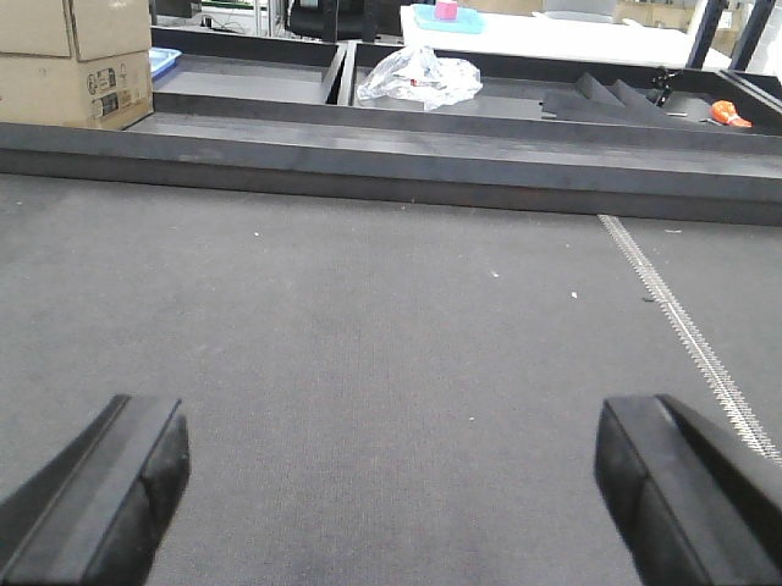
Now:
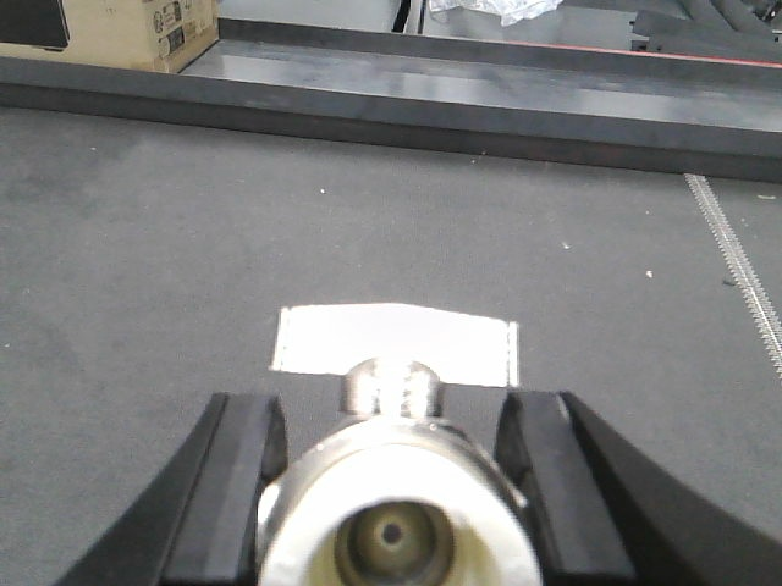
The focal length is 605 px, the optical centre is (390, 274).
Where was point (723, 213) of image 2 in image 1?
[637, 244]
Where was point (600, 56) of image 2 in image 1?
[514, 122]
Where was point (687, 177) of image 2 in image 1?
[600, 217]
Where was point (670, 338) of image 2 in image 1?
[599, 348]
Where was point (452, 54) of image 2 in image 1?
[379, 122]
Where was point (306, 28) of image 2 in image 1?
[239, 101]
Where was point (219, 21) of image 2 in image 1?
[153, 95]
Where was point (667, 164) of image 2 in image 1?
[582, 205]
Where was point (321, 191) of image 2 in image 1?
[256, 234]
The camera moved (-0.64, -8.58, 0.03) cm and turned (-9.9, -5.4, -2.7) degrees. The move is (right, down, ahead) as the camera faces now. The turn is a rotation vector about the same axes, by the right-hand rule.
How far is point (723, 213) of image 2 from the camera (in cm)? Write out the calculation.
Match in image 1: (637, 244)
Lens distortion: small
Corrected for the turn = (637, 244) rotated by (9.9, 5.4, 2.7) degrees = (717, 147)
Parallax in y = 147 − 213 = -66 px
Pixels from centre = 147 − 274 = -127 px
Depth = (focal length × move down − pixels from centre × move ahead) ÷ parallax = (605 × (-8.58) − (-127) × 0.03) ÷ (-66) = (-5190.9 − (-3.81)) ÷ (-66) = -5187.09 ÷ (-66) = 78.6 cm
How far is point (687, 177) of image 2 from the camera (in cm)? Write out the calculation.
Match in image 1: (600, 217)
Lens distortion: small
Corrected for the turn = (600, 217) rotated by (9.9, 5.4, 2.7) degrees = (679, 116)
Parallax in y = 116 − 177 = -61 px
Pixels from centre = 116 − 274 = -158 px
Depth = (focal length × move down − pixels from centre × move ahead) ÷ parallax = (605 × (-8.58) − (-158) × 0.03) ÷ (-61) = (-5190.9 − (-4.74)) ÷ (-61) = -5186.16 ÷ (-61) = 85.0 cm
